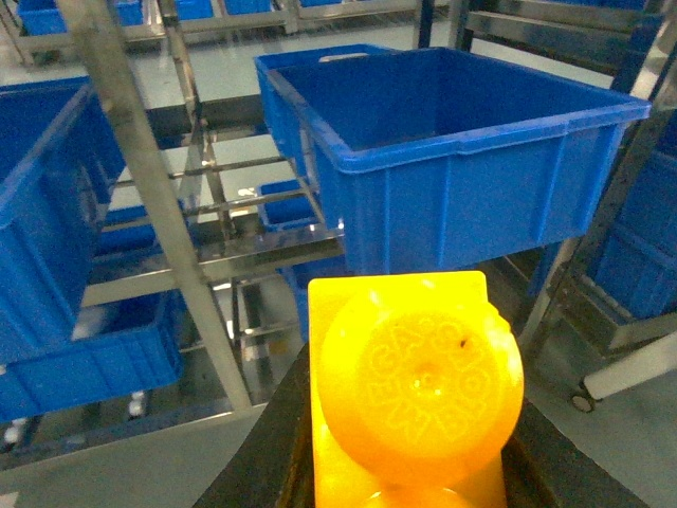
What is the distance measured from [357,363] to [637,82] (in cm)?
77.4

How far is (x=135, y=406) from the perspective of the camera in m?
0.904

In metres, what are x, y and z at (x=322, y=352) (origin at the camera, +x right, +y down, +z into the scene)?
(-0.004, 0.014, 0.068)

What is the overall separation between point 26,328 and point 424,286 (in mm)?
507

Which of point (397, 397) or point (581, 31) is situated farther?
point (581, 31)

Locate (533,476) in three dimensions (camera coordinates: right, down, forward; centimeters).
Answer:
(2.8, 3.2, 6.3)

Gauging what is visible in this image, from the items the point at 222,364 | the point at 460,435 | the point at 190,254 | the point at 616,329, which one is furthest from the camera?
the point at 616,329

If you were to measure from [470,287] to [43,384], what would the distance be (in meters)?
1.040

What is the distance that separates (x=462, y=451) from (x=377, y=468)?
0.013 meters

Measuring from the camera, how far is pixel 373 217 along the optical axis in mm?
448

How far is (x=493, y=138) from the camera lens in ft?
1.378

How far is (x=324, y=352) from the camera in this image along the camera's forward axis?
0.222 feet

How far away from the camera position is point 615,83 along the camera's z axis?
65.6cm

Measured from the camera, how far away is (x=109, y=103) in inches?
16.96

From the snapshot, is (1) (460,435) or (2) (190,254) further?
(2) (190,254)

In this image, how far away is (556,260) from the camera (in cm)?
83.0

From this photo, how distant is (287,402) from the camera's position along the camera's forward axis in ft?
0.236
